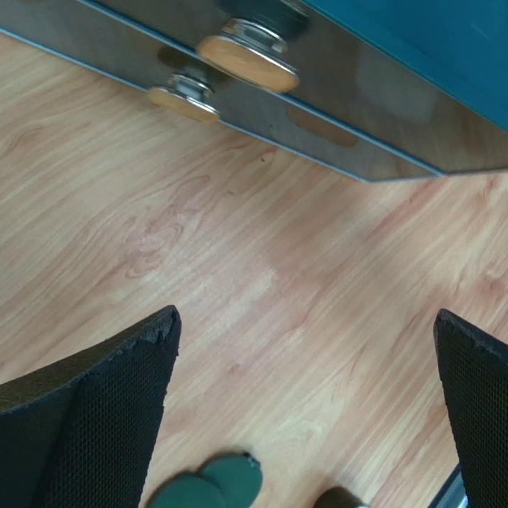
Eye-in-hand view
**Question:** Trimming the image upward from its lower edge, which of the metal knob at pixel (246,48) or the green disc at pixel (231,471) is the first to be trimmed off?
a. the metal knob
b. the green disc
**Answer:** b

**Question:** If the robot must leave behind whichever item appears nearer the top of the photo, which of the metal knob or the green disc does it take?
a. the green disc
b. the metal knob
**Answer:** a

